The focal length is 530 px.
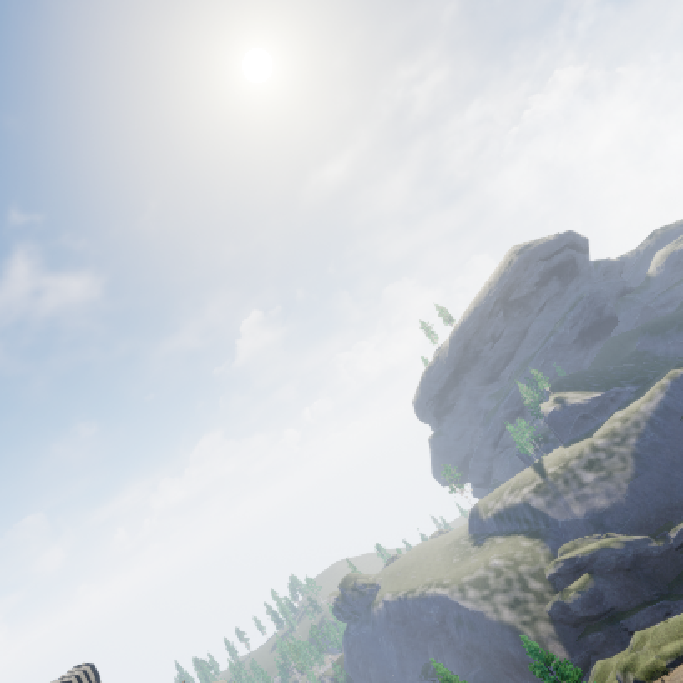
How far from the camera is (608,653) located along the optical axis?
77504mm

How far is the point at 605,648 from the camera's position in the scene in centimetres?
7750

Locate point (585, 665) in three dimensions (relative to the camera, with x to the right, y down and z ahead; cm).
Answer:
(3404, 4722, 7852)

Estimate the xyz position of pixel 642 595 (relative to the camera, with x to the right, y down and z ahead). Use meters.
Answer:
(42.58, 37.74, 81.75)

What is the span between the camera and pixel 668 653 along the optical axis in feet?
167

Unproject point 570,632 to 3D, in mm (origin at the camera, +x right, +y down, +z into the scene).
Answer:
(32808, 43672, 80965)

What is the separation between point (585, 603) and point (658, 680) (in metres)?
31.9

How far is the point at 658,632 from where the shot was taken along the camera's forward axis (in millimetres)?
53887

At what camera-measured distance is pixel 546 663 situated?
43.8 m

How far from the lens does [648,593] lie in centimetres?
8146

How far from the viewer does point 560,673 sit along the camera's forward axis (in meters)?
43.0

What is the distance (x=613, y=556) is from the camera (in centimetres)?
8338

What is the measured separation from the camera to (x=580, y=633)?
80327 millimetres
